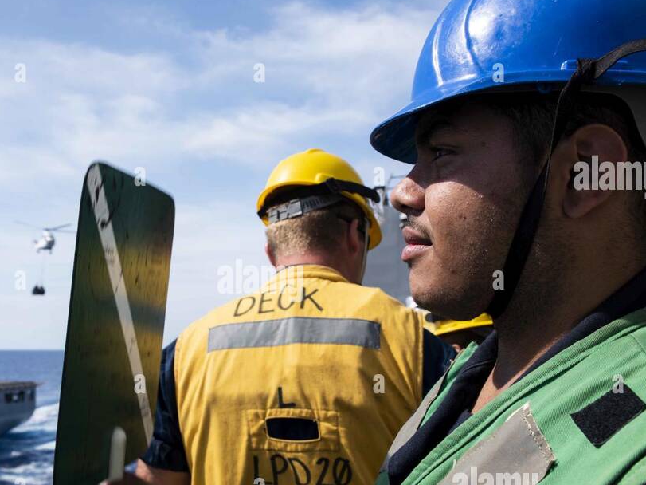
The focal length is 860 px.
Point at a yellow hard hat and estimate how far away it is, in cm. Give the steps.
Location: (323, 178)
Edges: (272, 171), (377, 200)
Apparent span = √((377 − 272)² + (200 − 171)²) = 109 px
Physical span ≈ 21.3 cm
Distance from the camera = focal length × physical span / apparent span = 860 × 21.3 / 109 = 168.1 cm
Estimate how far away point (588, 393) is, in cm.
64.8
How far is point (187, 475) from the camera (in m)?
1.449
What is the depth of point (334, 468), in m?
1.321
